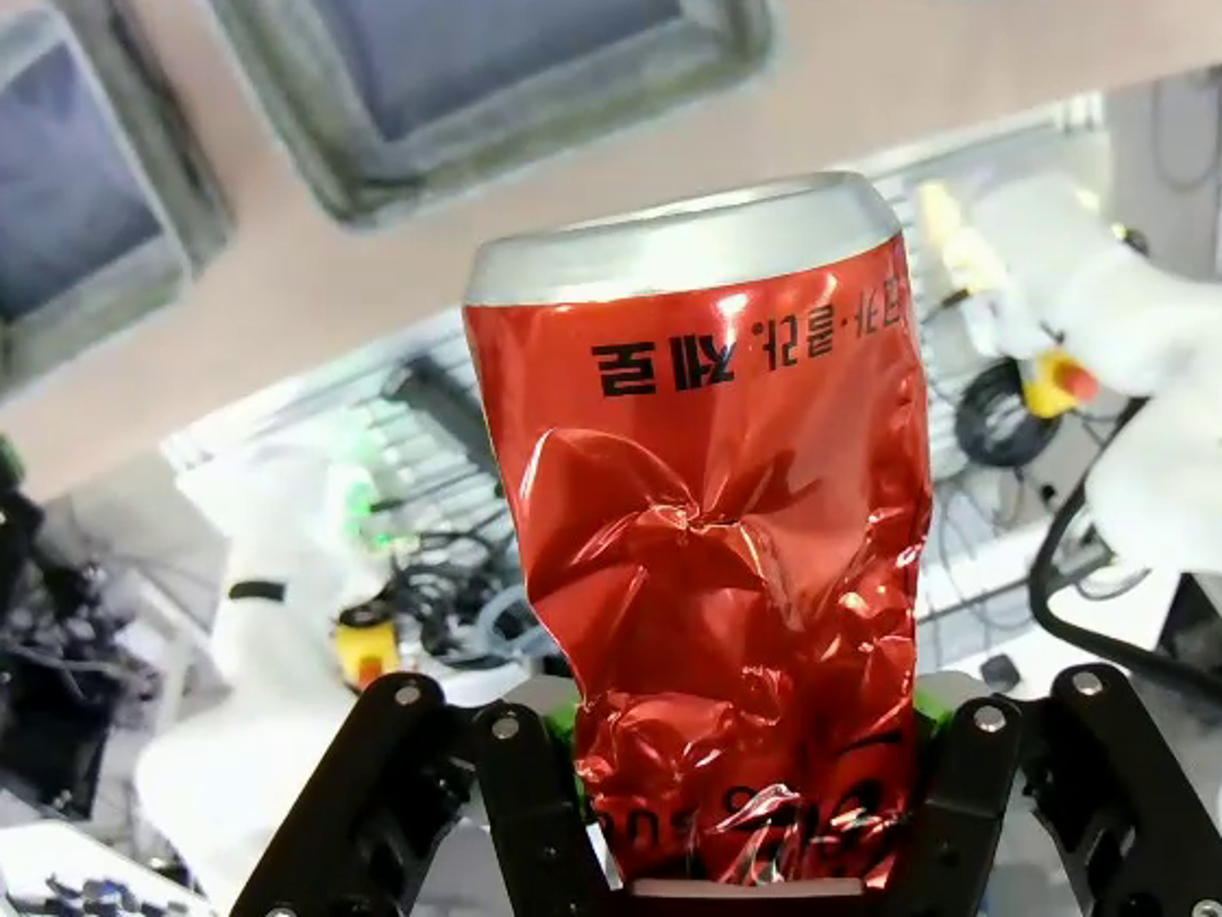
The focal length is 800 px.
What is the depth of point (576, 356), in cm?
8.6
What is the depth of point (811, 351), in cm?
8.8
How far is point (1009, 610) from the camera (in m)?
1.011
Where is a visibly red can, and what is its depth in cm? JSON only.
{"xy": [700, 367], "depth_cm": 8.5}
